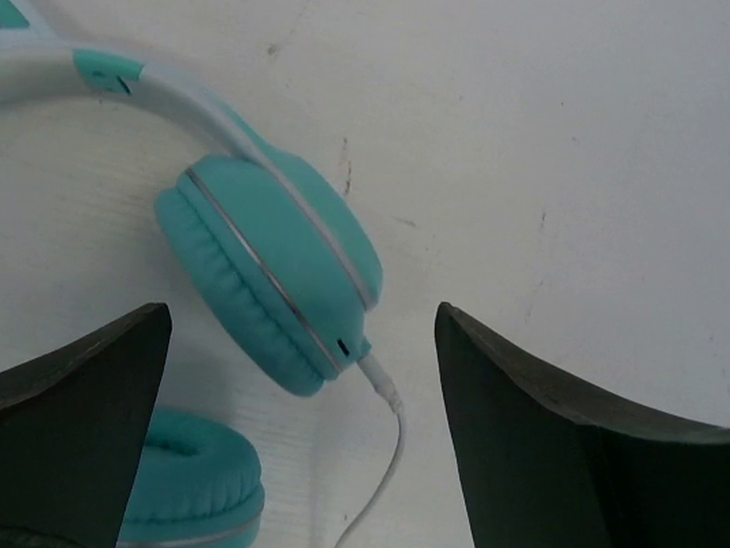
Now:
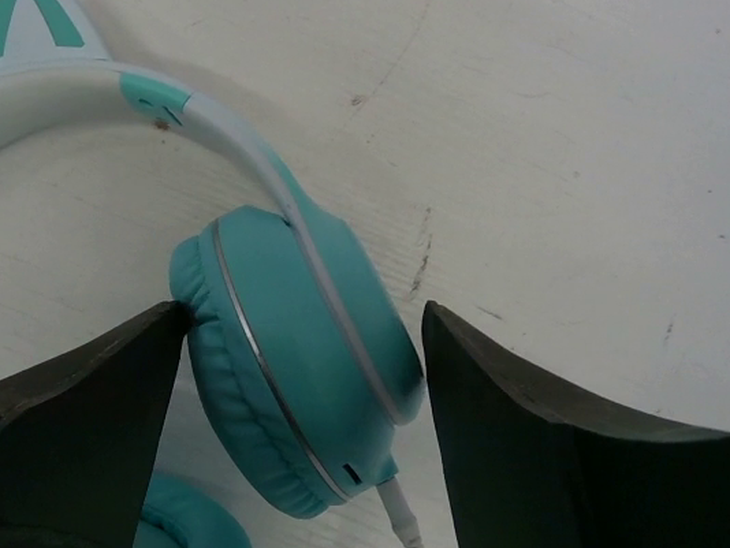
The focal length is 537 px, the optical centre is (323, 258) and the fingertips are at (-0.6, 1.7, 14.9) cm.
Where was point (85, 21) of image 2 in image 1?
[26, 2]
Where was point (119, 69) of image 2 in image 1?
[70, 46]
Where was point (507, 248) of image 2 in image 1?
[412, 166]
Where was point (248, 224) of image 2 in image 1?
[224, 170]
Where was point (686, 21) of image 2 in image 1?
out of view
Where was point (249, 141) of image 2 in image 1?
[204, 98]
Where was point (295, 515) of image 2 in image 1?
[301, 393]
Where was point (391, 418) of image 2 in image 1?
[364, 306]
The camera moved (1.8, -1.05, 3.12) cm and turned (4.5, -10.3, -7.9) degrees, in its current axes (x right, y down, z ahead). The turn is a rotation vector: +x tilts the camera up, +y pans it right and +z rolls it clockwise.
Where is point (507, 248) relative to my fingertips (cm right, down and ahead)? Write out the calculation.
In image 1: (412, 166)
Lens distortion: small
Corrected for the turn = (412, 166) rotated by (-4.5, 10.3, 7.9) degrees = (523, 226)
Parallax in y = 226 − 248 = -22 px
Pixels from centre = 226 − 258 = -32 px
Depth = (focal length × move down − pixels from centre × move ahead) / parallax = (537 × (-1.05) − (-32) × 3.12) / (-22) = (-563.85 − (-99.84)) / (-22) = -464.01 / (-22) = 21.1 cm
Right of the camera = (x − centre x) × depth / focal length = (507 − 323) × 21.1 / 537 = 7.2 cm
Down from the camera = (y − centre y) × depth / focal length = (248 − 258) × 21.1 / 537 = -0.4 cm
From the fingertips = (right, down, depth) − fingertips = (7.2, -0.4, 21.1) − (-0.6, 1.7, 14.9) = (7.8, -2.1, 6.2) cm
Between the fingers? no
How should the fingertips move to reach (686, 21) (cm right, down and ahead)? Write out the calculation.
In image 1: out of view, so can't triangulate
Estimated depth ≈ 21.5 cm
Right of the camera ≈ 14.8 cm
Down from the camera ≈ -9.6 cm
From the fingertips = (right, down, depth) − fingertips = (14.8, -9.6, 21.5) − (-0.6, 1.7, 14.9) = (15.4, -11.3, 6.6) cm
Between the fingers? no
